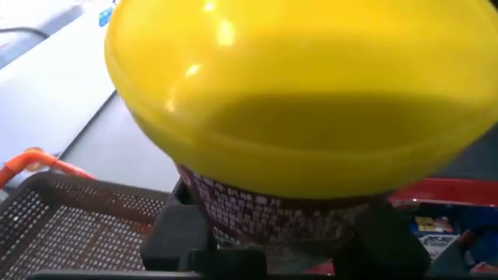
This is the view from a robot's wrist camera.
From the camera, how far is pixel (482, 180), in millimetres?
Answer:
361 millimetres
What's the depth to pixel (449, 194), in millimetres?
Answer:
371 millimetres
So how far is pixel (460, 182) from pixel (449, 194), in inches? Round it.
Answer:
1 inch
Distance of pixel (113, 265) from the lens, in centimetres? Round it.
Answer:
45 centimetres
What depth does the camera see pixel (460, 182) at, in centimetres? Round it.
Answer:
36 centimetres
